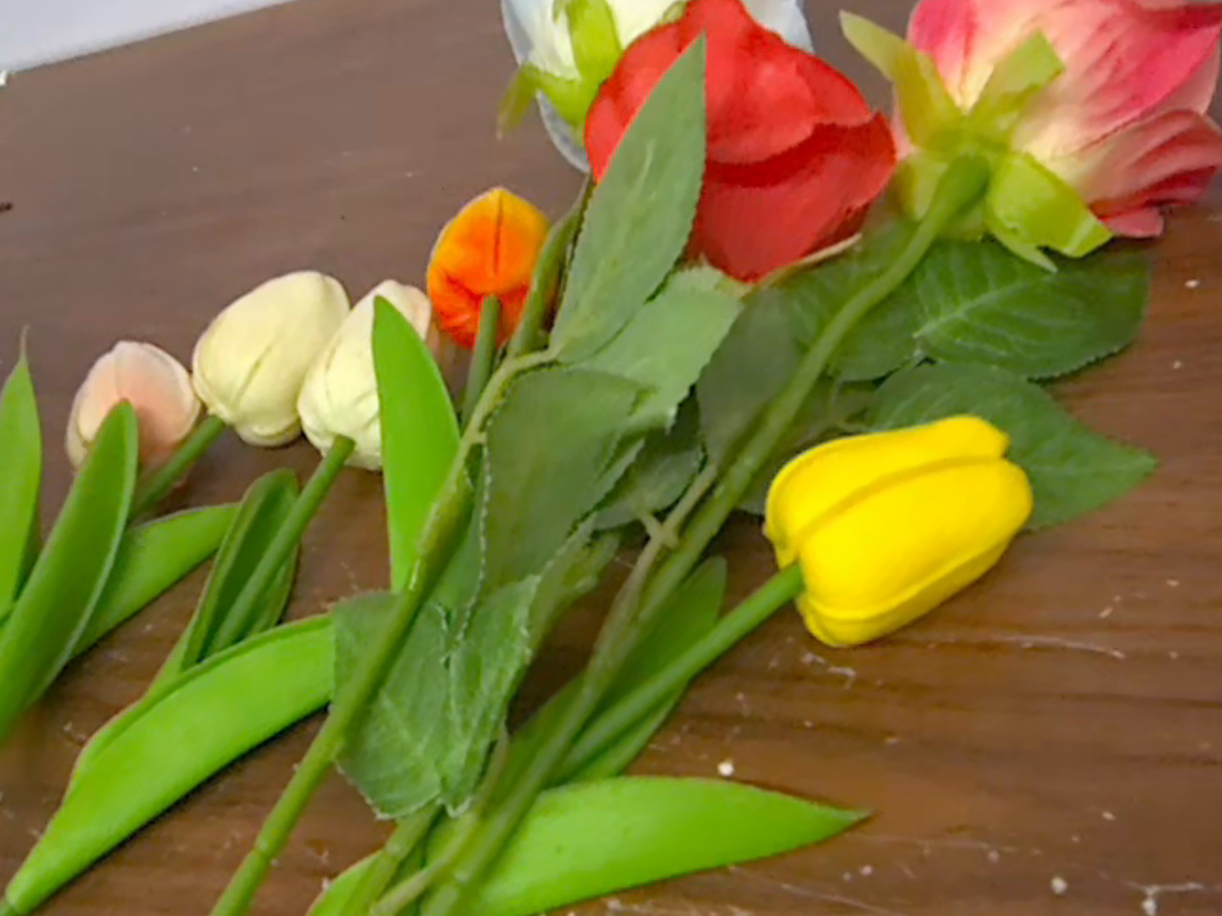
[request] Quick one: is the yellow tulip seen at <896, 514> under 2 cm wide? (Y/N)
[reply] N
[request] What's the distance to the yellow tulip seen at <896, 514> from the camera position?
[reply] 22.2 cm
[request] Camera distance of the orange tulip seen at <493, 240>?
[reply] 31.4 cm
